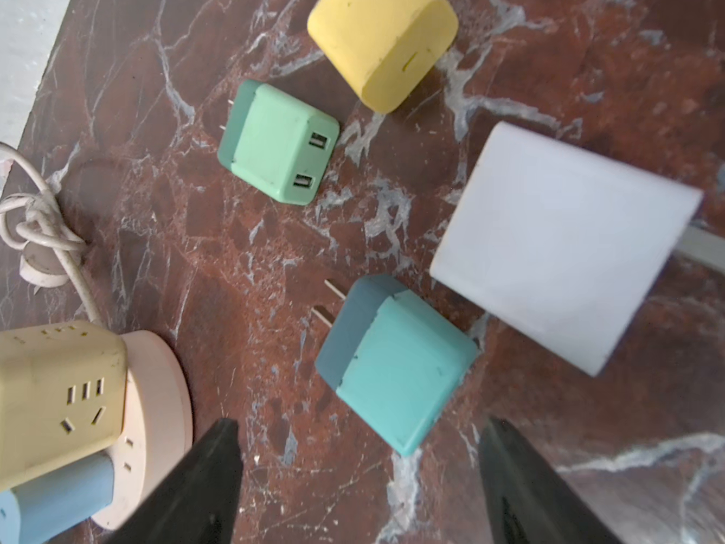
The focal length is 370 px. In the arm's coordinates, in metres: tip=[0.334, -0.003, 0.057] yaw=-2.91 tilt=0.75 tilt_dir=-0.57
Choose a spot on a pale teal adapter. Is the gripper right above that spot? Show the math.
Pale teal adapter: pixel (394, 359)
Going straight down, the gripper lands at: (410, 395)
Offset right in the image ≈ -0.005 m
Offset up in the image ≈ 0.009 m
Image right, in the arm's axes = (cos(yaw), sin(yaw)) = (cos(-2.91), sin(-2.91)) = (-0.973, -0.230)
Image up, in the arm's axes = (-sin(yaw), cos(yaw)) = (0.230, -0.973)
Move = offset right × image right + offset up × image up = -0.005 × (-0.973, -0.230) + 0.009 × (0.230, -0.973) = (0.007, -0.008) m
New position = tip + move = (0.334, -0.003) + (0.007, -0.008) = (0.341, -0.011) m
Distance to move = √(0.007² + (-0.008)²) = 0.011 m
Lined up (within 0.02 m)? 0.011 < 0.02, so yes
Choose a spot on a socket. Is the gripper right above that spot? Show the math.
Socket: pixel (36, 409)
Going straight down, the gripper lands at: (410, 395)
Offset right in the image ≈ -0.167 m
Offset up in the image ≈ -0.026 m
Image right, in the arm's axes = (cos(yaw), sin(yaw)) = (cos(-2.91), sin(-2.91)) = (-0.973, -0.230)
Image up, in the arm's axes = (-sin(yaw), cos(yaw)) = (0.230, -0.973)
Move = offset right × image right + offset up × image up = -0.167 × (-0.973, -0.230) + (-0.026) × (0.230, -0.973) = (0.157, 0.064) m
New position = tip + move = (0.334, -0.003) + (0.157, 0.064) = (0.491, 0.061) m
Distance to move = √(0.157² + 0.064²) = 0.170 m
Lined up (within 0.02 m)? 0.170 ≥ 0.02, so no
